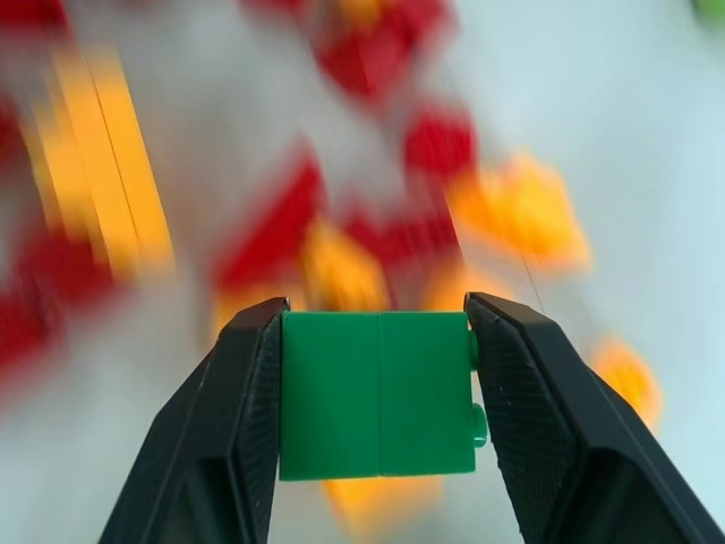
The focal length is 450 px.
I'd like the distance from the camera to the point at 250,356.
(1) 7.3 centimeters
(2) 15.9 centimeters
1
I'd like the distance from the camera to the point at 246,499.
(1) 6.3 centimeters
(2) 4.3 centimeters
1
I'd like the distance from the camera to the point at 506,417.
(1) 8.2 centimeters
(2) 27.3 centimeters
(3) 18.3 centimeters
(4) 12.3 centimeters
1
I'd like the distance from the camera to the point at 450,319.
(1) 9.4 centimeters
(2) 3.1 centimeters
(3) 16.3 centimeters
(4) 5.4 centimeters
1
